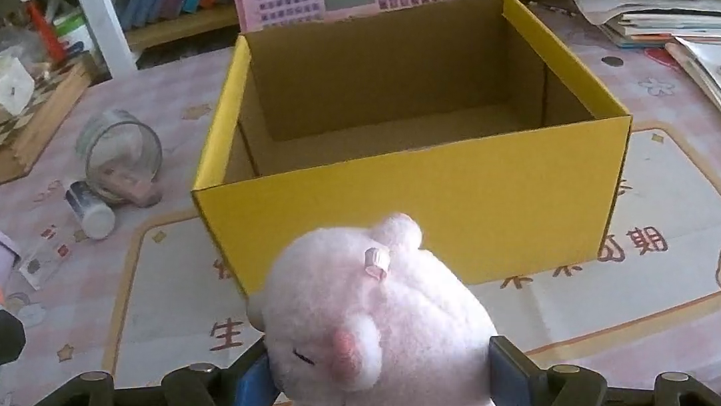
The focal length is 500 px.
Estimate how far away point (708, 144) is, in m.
0.399
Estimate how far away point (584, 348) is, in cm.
28.2
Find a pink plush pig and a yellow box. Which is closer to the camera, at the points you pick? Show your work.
Pink plush pig: pixel (378, 338), depth: about 11.1 cm
Yellow box: pixel (459, 115), depth: about 46.5 cm
Compare the depths: 11.1 < 46.5
Closer: pink plush pig
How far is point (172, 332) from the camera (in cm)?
33.0
